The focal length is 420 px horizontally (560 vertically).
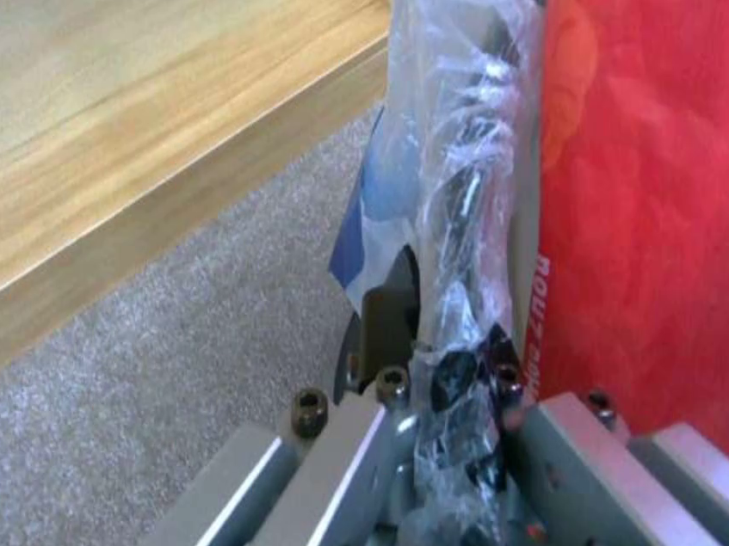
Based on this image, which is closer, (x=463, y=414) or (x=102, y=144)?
(x=463, y=414)

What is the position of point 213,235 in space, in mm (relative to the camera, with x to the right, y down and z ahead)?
(-137, -26, 388)

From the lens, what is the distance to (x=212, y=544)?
0.220ft

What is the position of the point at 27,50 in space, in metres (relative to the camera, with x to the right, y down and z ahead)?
(-0.230, -0.114, 0.297)

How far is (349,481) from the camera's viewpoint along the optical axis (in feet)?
0.244

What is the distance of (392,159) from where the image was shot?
143mm

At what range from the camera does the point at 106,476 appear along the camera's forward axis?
0.333 meters

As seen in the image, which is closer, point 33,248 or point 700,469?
point 700,469

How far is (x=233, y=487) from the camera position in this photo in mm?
75

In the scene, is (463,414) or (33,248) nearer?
(463,414)

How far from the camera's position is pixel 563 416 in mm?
85

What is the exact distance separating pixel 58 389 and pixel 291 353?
0.597 feet

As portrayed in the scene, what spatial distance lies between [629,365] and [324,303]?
298 mm

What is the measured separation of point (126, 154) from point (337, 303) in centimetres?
19.2

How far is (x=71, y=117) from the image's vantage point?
293 mm

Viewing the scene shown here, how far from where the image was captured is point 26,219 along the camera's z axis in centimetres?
27.4

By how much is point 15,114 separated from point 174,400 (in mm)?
186

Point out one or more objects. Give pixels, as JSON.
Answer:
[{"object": "crinkled clear bag", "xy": [461, 144]}]
